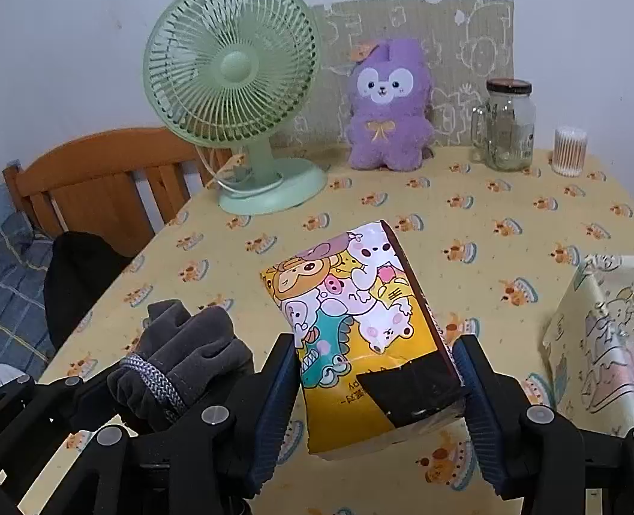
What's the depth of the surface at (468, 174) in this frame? 0.522 meters.
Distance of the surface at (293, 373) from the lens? 0.106 meters.
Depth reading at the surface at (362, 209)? 0.480 meters.
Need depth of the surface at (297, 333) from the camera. 0.109 meters.
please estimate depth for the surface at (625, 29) 0.385 meters.
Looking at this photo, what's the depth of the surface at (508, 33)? 0.480 meters.
